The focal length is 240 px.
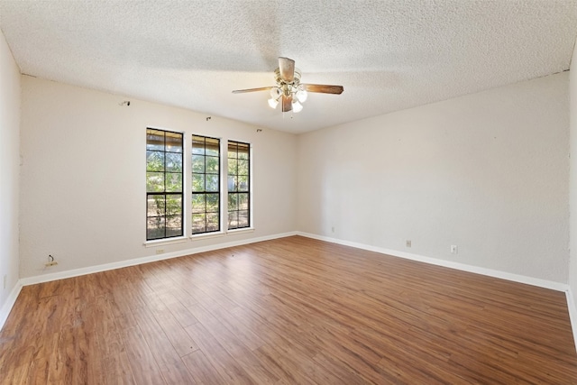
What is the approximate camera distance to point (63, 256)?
3410 millimetres

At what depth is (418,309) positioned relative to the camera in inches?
99.3

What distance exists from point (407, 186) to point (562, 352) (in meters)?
2.93

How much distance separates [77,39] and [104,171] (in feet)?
6.52

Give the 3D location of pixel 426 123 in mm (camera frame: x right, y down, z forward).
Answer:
(2420, -1214, 4168)

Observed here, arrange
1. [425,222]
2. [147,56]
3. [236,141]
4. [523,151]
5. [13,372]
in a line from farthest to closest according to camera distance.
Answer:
[236,141]
[425,222]
[523,151]
[147,56]
[13,372]

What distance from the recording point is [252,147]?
5.64 metres

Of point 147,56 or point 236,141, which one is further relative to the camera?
point 236,141

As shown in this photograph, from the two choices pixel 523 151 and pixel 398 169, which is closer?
pixel 523 151

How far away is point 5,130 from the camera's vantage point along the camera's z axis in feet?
8.02

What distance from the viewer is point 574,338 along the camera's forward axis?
2014 millimetres

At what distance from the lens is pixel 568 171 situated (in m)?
2.95

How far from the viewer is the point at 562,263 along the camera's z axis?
9.85ft

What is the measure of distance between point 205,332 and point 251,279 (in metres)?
1.27

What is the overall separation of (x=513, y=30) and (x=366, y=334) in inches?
121

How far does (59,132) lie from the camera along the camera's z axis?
3393mm

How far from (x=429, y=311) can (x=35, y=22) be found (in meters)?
4.66

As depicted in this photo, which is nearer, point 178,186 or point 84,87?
point 84,87

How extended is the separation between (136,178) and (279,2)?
3.54 meters

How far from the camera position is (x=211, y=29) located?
87.3 inches

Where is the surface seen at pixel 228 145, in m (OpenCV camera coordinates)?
(-1.34, -1.05, 5.32)

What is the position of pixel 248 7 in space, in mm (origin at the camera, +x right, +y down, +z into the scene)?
(-327, -1508, 1944)

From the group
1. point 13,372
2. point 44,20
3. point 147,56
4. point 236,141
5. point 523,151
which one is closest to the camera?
point 13,372
